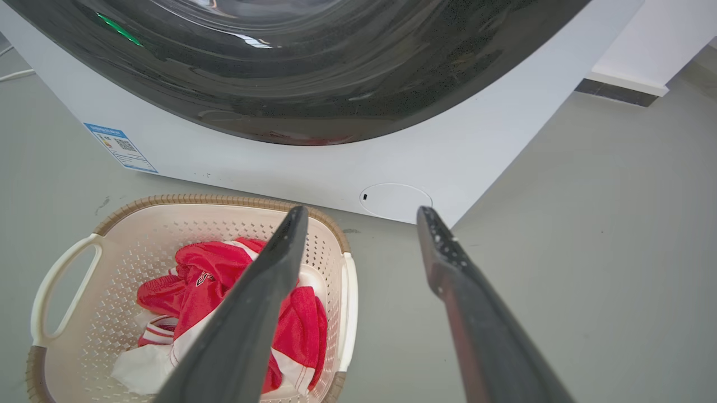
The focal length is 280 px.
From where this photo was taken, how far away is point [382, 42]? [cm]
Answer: Looks like 21cm.
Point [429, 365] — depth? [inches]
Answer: It's 16in away.
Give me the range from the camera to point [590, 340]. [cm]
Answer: Approximately 43cm.
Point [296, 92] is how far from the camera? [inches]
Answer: Maybe 10in.
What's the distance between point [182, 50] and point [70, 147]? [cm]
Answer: Just about 55cm.
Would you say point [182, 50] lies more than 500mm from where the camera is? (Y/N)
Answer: N
